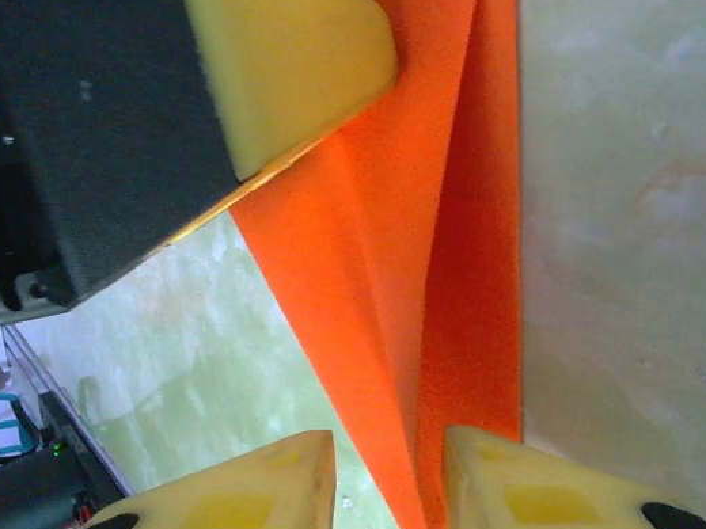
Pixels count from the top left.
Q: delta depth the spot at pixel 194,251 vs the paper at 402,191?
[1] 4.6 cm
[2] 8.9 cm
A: 2
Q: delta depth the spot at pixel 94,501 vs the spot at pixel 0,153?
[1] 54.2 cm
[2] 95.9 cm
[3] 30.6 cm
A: 3
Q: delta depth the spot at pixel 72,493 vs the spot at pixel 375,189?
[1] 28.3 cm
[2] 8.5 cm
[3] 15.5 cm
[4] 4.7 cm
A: 1
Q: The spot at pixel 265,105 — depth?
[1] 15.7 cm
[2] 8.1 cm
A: 2
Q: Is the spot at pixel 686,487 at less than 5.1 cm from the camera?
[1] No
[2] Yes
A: 1
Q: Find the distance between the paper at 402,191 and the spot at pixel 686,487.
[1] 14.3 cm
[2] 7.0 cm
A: 2
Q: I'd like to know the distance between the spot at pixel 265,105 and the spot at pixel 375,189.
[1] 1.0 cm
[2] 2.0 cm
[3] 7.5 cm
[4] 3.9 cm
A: 4
